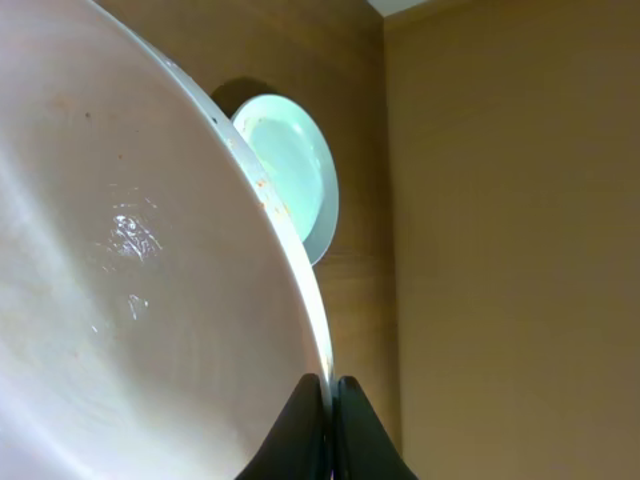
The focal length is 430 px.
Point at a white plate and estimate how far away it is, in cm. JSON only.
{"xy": [275, 126], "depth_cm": 48.0}
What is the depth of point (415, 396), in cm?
71.2
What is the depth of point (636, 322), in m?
0.555
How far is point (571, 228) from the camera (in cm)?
59.9
